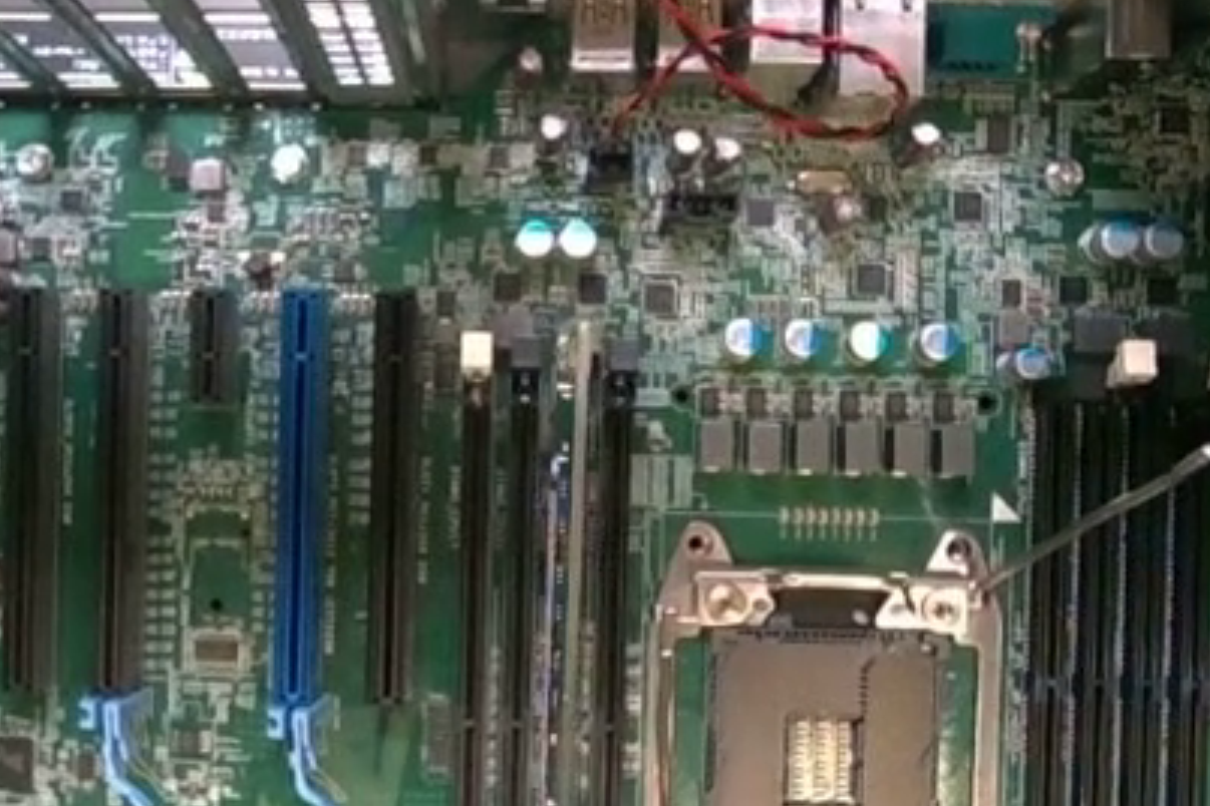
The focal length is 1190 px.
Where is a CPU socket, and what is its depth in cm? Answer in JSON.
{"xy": [826, 762], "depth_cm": 26.1}
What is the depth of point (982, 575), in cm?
25.9
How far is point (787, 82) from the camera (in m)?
0.247
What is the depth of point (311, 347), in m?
0.258
